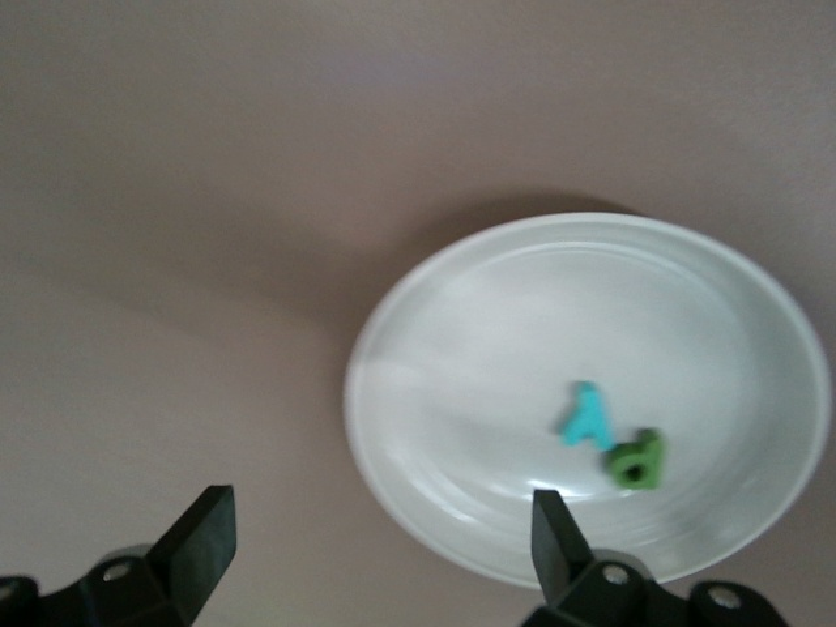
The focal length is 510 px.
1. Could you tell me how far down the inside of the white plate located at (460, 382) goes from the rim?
2.0 cm
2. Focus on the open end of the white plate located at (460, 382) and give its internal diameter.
18.9 cm
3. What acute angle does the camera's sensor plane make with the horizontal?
26°
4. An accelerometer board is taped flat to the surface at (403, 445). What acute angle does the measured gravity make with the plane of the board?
66°
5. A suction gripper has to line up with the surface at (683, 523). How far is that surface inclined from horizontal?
31°
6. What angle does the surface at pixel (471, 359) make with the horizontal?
5°
